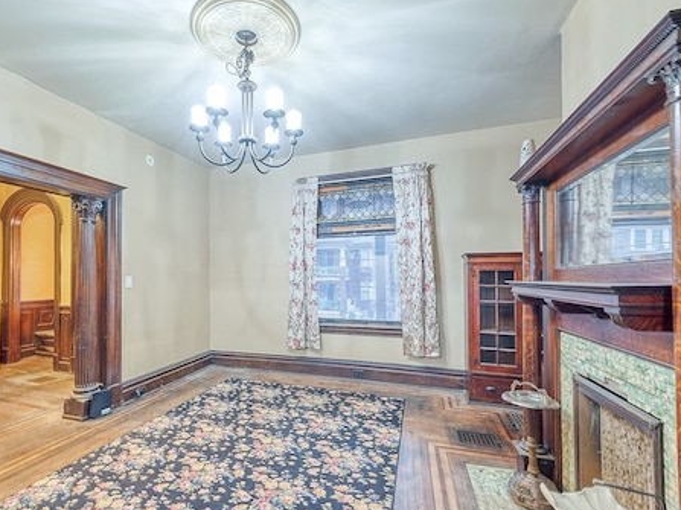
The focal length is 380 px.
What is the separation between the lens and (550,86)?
3.51 m

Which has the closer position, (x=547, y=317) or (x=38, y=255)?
(x=547, y=317)

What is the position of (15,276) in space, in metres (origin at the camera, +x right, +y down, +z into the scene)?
(-4.94, 0.32, 5.10)

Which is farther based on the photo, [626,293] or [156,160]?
[156,160]

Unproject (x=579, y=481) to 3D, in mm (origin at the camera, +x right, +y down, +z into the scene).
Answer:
(1241, 1212, 2151)

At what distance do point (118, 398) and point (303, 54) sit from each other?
11.4 feet

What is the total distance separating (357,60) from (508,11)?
3.04 ft

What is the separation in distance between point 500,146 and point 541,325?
7.86 feet

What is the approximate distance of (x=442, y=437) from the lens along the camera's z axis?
10.1 feet

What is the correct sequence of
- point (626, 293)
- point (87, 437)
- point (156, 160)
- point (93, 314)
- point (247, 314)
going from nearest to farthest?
1. point (626, 293)
2. point (87, 437)
3. point (93, 314)
4. point (156, 160)
5. point (247, 314)

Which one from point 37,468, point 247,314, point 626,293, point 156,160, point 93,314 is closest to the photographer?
point 626,293

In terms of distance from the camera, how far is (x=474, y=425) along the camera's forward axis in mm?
3383

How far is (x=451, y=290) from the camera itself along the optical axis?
4.47m

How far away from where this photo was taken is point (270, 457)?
257 cm

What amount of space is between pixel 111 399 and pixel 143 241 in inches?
65.1

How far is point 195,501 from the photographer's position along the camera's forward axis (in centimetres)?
200

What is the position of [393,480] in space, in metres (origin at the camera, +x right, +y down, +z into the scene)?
(0.32, 1.44, 2.40)

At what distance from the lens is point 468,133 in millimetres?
4487

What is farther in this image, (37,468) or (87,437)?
(87,437)

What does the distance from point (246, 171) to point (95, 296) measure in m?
2.57

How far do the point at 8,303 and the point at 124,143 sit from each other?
11.7 feet

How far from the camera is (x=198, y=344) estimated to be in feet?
15.8

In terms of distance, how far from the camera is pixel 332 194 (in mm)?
4929
